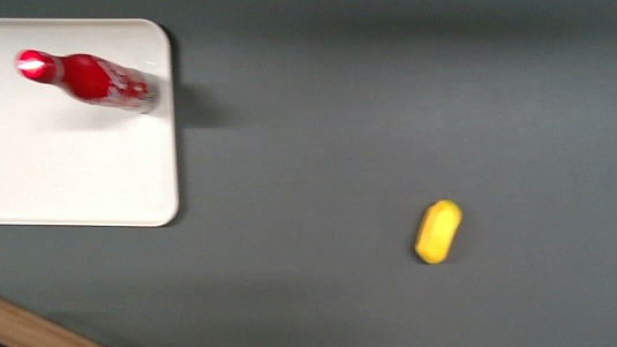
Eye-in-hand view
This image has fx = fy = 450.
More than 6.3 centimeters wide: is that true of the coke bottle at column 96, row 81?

no

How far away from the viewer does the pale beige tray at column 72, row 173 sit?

That's 603 millimeters.

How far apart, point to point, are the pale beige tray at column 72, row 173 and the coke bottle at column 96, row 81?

My estimate is 200 millimeters.

